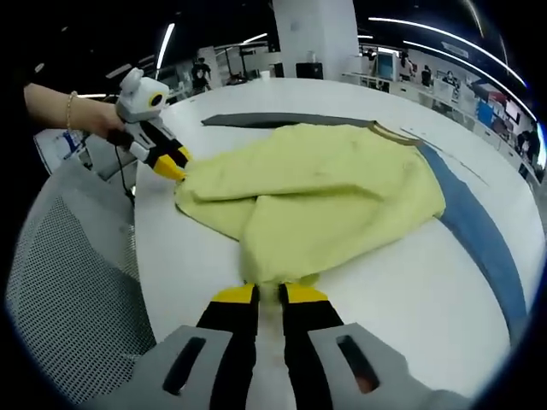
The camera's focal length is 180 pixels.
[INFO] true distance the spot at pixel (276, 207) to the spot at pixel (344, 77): 124.2 inches
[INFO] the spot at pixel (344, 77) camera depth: 87.3 inches
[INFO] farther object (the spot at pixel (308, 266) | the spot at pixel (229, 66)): the spot at pixel (229, 66)
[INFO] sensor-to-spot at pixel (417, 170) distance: 7.8 inches
